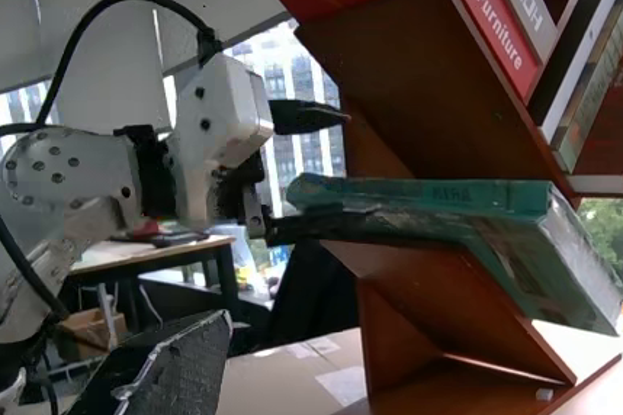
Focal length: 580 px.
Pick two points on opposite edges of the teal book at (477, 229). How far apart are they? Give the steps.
Real size ~ 24.5 cm
Edge pixels: (302, 174), (616, 274)
Size in pixels = sqrt((616 - 302)**2 + (274 - 174)**2) = 330 px
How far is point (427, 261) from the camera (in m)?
0.412
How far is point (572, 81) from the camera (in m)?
0.414
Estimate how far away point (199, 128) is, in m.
0.312
